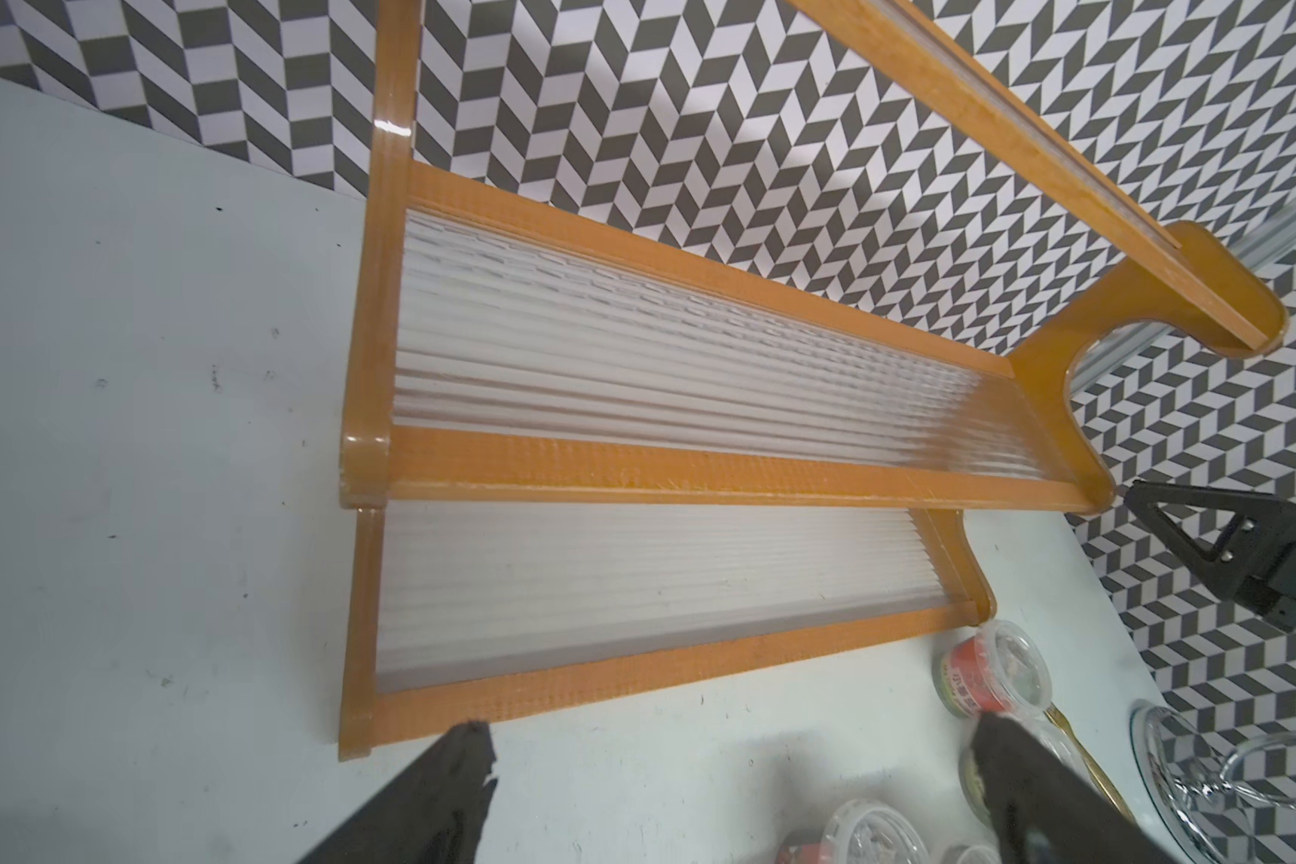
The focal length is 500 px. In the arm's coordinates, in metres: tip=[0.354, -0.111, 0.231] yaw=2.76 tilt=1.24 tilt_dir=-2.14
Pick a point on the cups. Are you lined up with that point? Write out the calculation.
Cups: at (872, 832)
Going straight down, the gripper lands at: (481, 842)
Error right in the picture: about 0.192 m
Error up in the picture: about 0.008 m
Picture right, in the arm's axes = (cos(yaw), sin(yaw)) = (cos(2.76), sin(2.76)) = (-0.928, 0.372)
Picture up, in the arm's axes = (-sin(yaw), cos(yaw)) = (-0.372, -0.928)
Move = error right * picture right + error up * picture up = 0.192 * (-0.928, 0.372) + 0.008 * (-0.372, -0.928) = (-0.181, 0.064) m
Target = tip + move = (0.354, -0.111) + (-0.181, 0.064) = (0.173, -0.047) m
Distance to move = sqrt((-0.181)^2 + 0.064^2) = 0.192 m
Lined up (within 0.02 m)? 0.192 >= 0.02, so no
